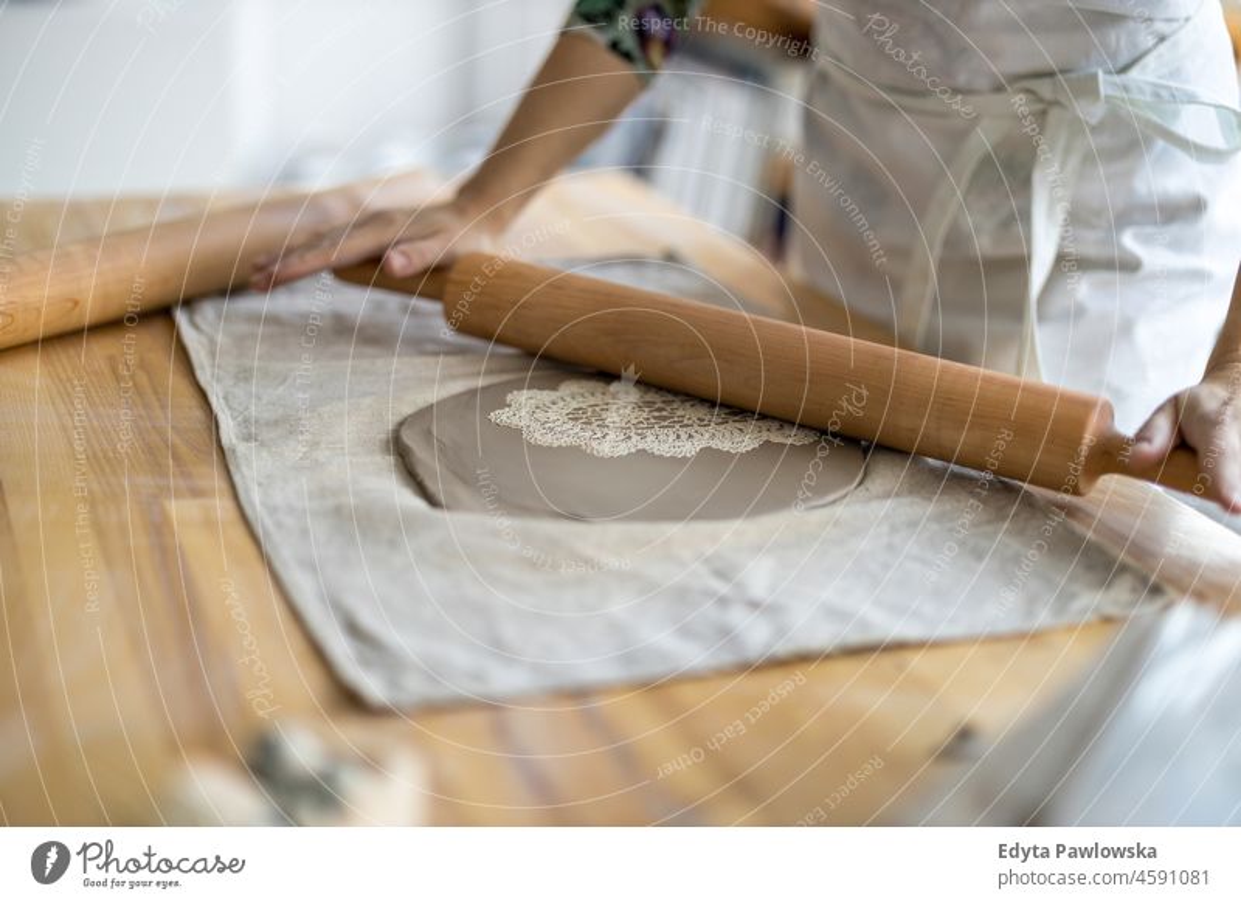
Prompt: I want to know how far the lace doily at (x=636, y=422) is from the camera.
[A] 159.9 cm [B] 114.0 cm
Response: B

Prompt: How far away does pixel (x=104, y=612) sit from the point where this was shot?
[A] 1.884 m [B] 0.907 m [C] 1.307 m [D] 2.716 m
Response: B

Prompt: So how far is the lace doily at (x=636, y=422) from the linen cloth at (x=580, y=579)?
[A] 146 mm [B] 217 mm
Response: B

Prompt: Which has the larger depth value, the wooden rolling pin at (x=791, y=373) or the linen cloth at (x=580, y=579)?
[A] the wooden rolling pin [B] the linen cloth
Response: A

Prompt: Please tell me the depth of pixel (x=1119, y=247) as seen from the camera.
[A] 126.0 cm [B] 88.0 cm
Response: A

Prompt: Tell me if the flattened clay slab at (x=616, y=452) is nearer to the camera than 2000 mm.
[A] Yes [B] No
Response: A

